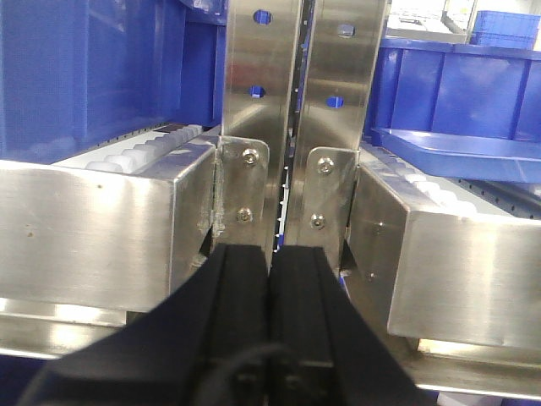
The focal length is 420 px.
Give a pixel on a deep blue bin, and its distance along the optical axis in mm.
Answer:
(457, 93), 698 mm

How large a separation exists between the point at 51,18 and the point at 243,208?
0.186 m

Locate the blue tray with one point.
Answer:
[461, 153]

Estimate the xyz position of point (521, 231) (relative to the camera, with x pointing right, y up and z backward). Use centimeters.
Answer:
(13.2, -2.4, -21.3)

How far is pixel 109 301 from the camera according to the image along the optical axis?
0.208 meters

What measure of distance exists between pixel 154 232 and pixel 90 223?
1.22 inches

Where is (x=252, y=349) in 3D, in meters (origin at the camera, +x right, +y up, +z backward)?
(-0.002, -0.030, -0.076)

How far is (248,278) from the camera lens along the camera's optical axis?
98mm

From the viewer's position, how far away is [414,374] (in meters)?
0.260

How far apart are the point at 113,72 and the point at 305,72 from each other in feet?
0.595

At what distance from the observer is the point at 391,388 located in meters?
0.062

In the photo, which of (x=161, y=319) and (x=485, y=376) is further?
(x=485, y=376)

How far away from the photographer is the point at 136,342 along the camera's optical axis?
6.8 cm

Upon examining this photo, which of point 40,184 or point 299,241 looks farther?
point 299,241

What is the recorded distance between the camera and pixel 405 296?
0.216 metres

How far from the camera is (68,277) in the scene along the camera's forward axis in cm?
20.6

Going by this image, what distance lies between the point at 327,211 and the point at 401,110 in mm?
429

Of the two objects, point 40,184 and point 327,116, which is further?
point 327,116

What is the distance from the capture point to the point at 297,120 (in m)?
0.320
